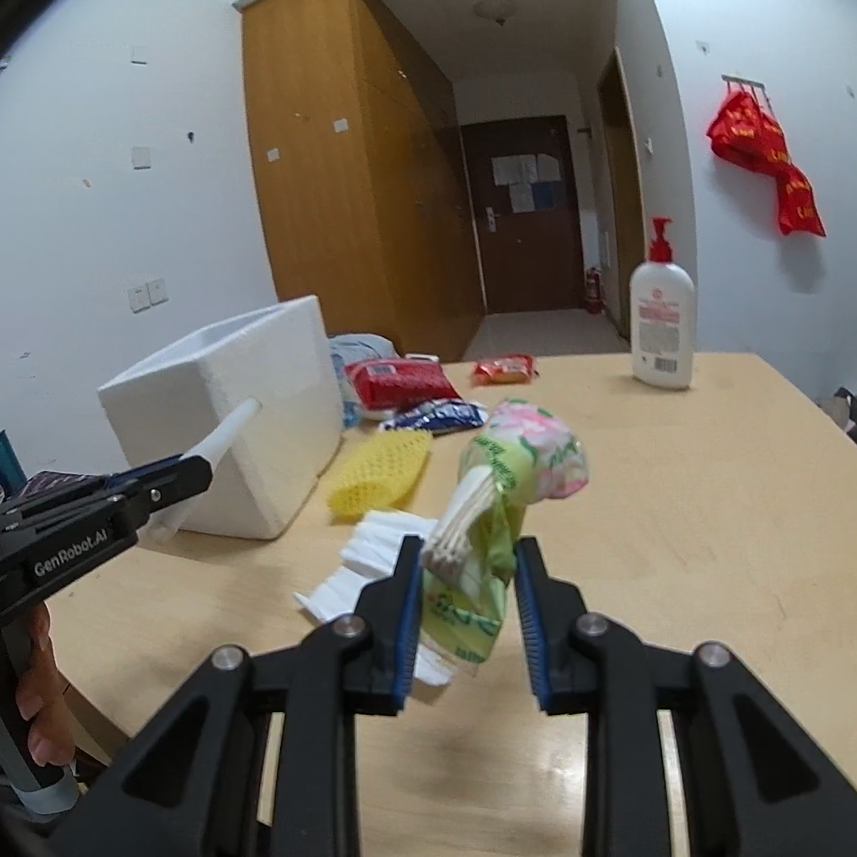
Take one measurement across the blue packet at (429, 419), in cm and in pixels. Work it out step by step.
Physical size ~ 11.4 cm
Opposite edges: (380, 430), (485, 408)
Apparent size = sqrt((485 - 380)**2 + (430 - 408)**2) = 107 px
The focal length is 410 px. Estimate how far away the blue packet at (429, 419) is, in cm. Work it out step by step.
Depth = focal length * physical size / apparent size = 410 * 11.4 / 107 = 43.7 cm
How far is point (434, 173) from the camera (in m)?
2.359
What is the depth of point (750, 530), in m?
0.239
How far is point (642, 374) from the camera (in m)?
0.462
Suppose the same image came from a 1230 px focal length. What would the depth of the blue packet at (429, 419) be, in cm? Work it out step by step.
Depth = focal length * physical size / apparent size = 1230 * 11.4 / 107 = 131.0 cm
